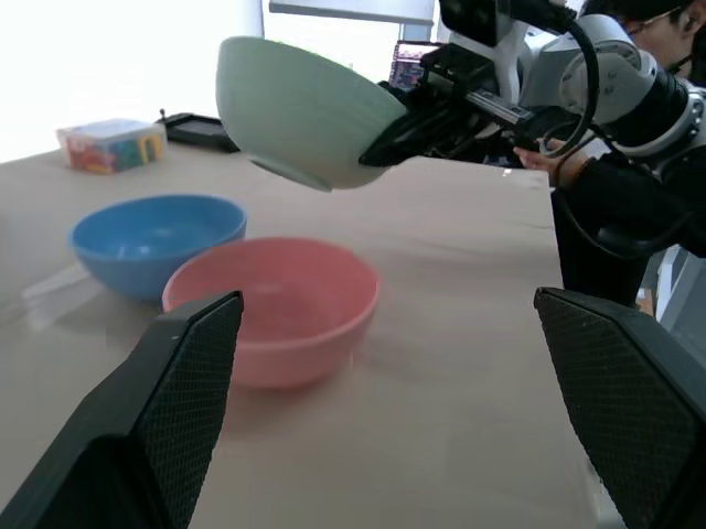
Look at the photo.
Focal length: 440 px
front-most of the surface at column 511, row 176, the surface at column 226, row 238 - The surface at column 226, row 238
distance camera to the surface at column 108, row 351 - 28.7 centimeters
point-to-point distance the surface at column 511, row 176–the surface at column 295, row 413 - 64.9 centimeters
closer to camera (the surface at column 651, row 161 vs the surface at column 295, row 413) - The surface at column 295, row 413
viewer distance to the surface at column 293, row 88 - 24.4 centimeters
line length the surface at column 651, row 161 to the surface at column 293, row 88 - 30.1 centimeters
